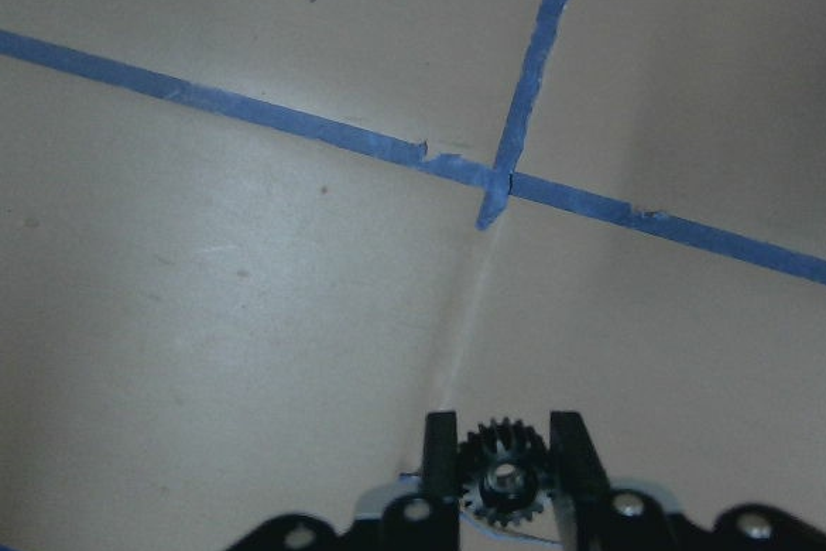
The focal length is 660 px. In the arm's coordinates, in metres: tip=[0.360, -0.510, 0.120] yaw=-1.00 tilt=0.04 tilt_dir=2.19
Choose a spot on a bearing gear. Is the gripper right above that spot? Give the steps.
Bearing gear: at (503, 458)
Spot straight below the gripper: (503, 454)
Offset right in the image ≈ -0.001 m
Offset up in the image ≈ 0.008 m
Image right, in the arm's axes = (cos(yaw), sin(yaw)) = (cos(-1.00), sin(-1.00)) = (0.540, -0.841)
Image up, in the arm's axes = (-sin(yaw), cos(yaw)) = (0.841, 0.540)
Move = offset right * image right + offset up * image up = -0.001 * (0.540, -0.841) + 0.008 * (0.841, 0.540) = (0.006, 0.005) m
New position = tip + move = (0.360, -0.510) + (0.006, 0.005) = (0.366, -0.505) m
Length of the move = sqrt(0.006^2 + 0.005^2) = 0.008 m
Lined up (within 0.02 m)? 0.008 < 0.02, so yes
